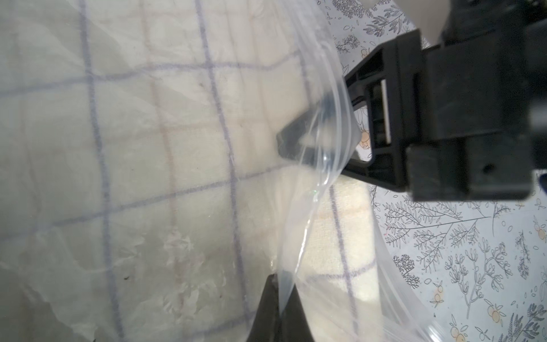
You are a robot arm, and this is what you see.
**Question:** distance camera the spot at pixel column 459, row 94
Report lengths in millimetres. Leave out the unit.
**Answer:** 66

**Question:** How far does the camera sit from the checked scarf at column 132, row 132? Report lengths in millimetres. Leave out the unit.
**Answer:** 113

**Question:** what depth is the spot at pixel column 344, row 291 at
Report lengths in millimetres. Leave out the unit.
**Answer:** 132

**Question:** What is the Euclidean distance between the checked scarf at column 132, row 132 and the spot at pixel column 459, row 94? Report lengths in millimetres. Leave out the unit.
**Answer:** 155

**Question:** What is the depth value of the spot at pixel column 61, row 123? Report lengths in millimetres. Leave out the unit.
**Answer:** 106

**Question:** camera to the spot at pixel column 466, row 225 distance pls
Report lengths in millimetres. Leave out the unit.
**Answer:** 224

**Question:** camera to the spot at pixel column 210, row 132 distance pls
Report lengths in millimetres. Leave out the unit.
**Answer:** 122

